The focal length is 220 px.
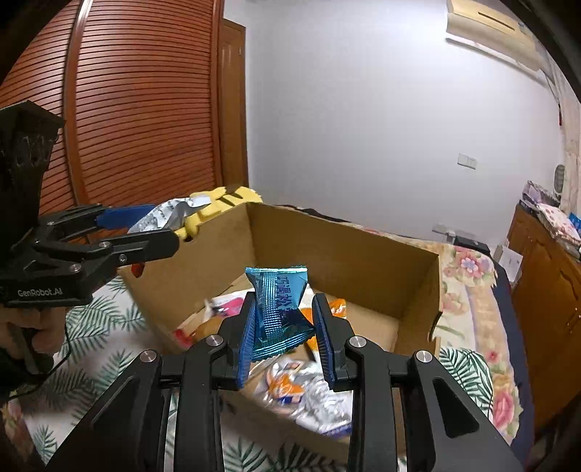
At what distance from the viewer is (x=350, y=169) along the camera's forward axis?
1.75 metres

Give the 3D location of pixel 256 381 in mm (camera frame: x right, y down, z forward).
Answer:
(-32, 164, 222)

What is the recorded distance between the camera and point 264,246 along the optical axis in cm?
38.9

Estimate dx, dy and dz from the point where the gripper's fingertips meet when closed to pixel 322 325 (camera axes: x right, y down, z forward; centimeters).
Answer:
(1.5, 0.0, -3.8)

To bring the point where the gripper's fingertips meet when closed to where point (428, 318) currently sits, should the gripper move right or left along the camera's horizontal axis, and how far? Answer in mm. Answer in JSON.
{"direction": "right", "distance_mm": 138}

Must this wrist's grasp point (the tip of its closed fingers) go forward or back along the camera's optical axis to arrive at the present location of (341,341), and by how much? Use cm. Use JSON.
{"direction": "back", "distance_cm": 5.0}

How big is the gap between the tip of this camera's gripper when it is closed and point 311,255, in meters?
0.22

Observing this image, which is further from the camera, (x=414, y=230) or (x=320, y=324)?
(x=414, y=230)

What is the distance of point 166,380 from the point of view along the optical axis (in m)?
0.06

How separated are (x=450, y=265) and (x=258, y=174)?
6.158 feet

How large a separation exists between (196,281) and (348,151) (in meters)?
1.72

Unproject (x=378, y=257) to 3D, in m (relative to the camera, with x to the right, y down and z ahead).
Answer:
(0.126, 0.022, 0.279)

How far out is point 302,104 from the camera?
1.65 metres

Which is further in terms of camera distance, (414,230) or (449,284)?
(414,230)

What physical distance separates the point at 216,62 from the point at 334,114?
3.521 ft

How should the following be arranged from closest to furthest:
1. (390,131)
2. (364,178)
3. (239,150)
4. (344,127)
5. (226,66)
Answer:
(226,66) → (390,131) → (344,127) → (364,178) → (239,150)

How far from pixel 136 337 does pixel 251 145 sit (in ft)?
6.92

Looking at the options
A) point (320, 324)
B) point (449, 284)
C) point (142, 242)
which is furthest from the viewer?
point (449, 284)

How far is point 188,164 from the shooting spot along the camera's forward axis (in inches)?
35.88

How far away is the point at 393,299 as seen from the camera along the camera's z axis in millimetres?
290

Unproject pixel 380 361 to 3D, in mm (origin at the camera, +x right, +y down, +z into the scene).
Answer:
(34, 43, 66)

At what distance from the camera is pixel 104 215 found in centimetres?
14.9

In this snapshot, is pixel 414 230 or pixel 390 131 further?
pixel 414 230

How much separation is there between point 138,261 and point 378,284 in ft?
0.95

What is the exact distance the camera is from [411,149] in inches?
56.04

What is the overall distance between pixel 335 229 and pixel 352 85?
5.510ft

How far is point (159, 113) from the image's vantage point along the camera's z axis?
2.244ft
